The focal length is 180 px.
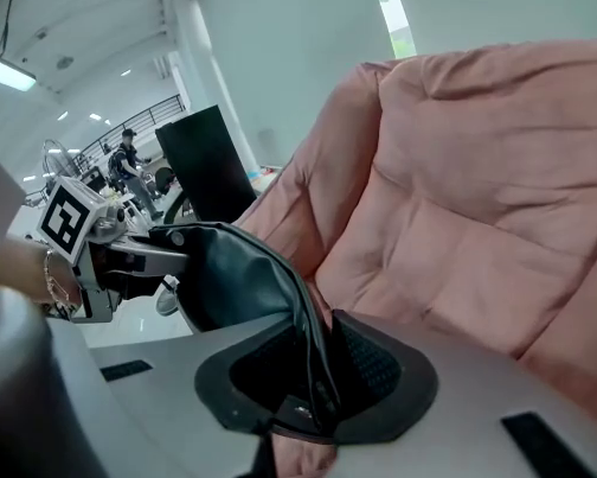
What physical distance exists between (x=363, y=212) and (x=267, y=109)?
42.47 inches

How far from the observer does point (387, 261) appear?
0.275 metres

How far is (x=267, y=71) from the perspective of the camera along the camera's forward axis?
0.740 meters

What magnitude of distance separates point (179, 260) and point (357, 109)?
0.380 metres

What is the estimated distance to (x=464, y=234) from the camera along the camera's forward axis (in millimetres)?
165

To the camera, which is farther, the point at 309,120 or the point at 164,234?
the point at 309,120

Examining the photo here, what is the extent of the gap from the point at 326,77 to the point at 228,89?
139.3 cm

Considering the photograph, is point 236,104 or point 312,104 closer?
point 312,104

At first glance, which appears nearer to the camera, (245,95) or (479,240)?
(479,240)

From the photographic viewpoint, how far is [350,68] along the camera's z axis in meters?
0.406

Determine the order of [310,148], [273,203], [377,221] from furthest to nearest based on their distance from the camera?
[273,203]
[310,148]
[377,221]

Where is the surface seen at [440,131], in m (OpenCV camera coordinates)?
(0.167, -0.127, 0.152)

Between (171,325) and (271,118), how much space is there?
168.7 centimetres

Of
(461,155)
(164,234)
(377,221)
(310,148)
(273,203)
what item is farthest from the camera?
(273,203)

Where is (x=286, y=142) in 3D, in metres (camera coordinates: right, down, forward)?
(-0.089, -0.608, 1.047)

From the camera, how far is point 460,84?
10.5 centimetres

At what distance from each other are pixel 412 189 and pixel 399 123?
4.05 inches

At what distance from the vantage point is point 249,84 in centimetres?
97.7

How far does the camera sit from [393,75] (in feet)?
0.632

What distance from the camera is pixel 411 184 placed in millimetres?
232

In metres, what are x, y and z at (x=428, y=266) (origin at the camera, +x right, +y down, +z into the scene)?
(0.176, 0.041, 0.208)

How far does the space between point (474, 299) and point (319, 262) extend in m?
0.312

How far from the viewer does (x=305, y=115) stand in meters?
0.739
